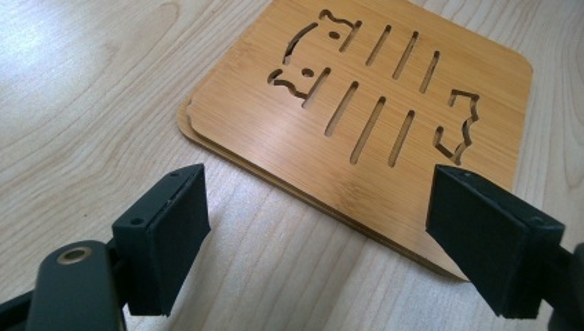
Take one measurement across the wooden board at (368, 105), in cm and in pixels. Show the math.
True size ~ 14.2 cm
Opposite edges: (240, 38), (511, 180)
Apparent size = sqrt((511 - 240)**2 + (180 - 38)**2) = 306 px
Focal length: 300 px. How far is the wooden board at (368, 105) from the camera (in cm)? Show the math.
Distance = focal length * true size / apparent size = 300 * 14.2 / 306 = 13.9 cm
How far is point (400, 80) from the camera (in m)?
0.149
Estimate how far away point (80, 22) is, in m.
0.147
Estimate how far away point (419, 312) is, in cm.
11.2
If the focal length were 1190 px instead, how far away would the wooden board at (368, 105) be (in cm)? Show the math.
Distance = focal length * true size / apparent size = 1190 * 14.2 / 306 = 55.2 cm
